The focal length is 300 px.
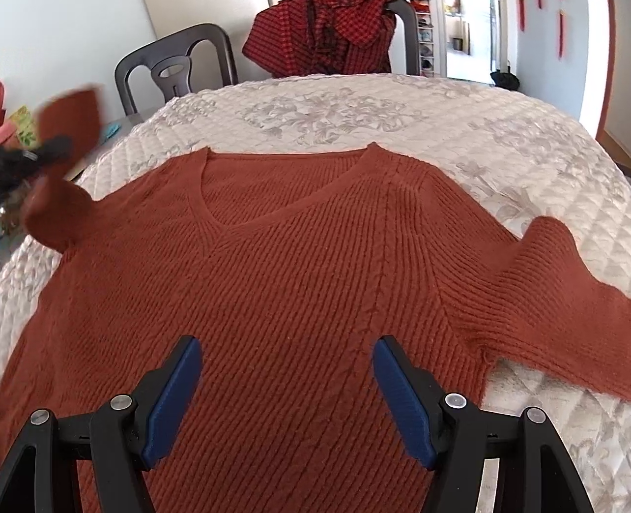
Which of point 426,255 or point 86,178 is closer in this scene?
point 426,255

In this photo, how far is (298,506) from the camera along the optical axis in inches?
3.70

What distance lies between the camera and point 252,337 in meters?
0.155

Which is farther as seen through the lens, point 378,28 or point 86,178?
point 378,28

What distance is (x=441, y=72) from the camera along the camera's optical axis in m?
2.526

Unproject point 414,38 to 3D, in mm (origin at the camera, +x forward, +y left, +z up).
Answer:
(607, -271, 561)

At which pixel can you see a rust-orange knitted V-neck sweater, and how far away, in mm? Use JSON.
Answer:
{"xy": [288, 278], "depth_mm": 180}

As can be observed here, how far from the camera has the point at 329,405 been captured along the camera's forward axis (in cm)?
12.3

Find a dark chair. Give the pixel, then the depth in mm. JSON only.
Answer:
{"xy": [180, 66], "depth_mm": 701}

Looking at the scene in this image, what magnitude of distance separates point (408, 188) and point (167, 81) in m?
0.847

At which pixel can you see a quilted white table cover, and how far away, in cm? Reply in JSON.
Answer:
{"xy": [386, 110], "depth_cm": 34.9}

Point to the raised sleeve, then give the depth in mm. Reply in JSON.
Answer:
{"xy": [67, 130], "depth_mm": 152}

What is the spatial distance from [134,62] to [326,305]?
3.106ft

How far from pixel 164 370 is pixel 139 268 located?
152mm

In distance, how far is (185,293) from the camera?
0.593 ft

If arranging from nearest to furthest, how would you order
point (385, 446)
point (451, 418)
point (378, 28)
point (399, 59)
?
point (451, 418), point (385, 446), point (378, 28), point (399, 59)

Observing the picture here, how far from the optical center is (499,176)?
0.773 ft

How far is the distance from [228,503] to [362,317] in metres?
0.113

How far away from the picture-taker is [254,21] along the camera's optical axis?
654mm

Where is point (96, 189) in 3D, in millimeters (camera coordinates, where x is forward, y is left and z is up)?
(346, 313, 101)

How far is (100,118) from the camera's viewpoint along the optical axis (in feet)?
0.570

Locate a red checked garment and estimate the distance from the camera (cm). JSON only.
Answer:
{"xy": [327, 32], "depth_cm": 62.0}
